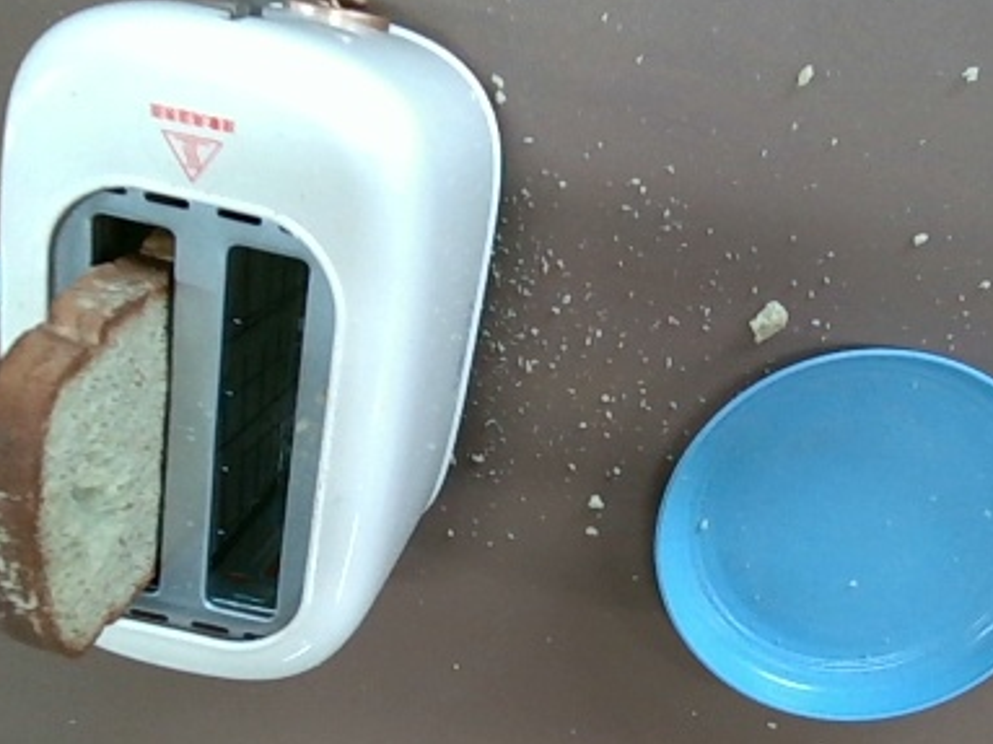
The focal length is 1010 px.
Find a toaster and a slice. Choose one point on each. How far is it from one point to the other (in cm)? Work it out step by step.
Toaster: pixel (312, 149), depth ≈ 28.5 cm
Slice: pixel (68, 439), depth ≈ 26.9 cm
Gap in the image plane ≈ 10.4 cm
Depth gap = 28.5 - 26.9 = 1.6 cm
Straight-line distance = sqrt(gap in the image plane^2 + depth gap^2) = sqrt(10.4^2 + 1.6^2) = 10.5 cm
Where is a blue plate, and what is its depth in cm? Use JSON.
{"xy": [864, 543], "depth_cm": 49.9}
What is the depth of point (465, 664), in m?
0.55
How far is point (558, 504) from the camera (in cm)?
50.4
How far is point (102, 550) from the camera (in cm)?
30.6
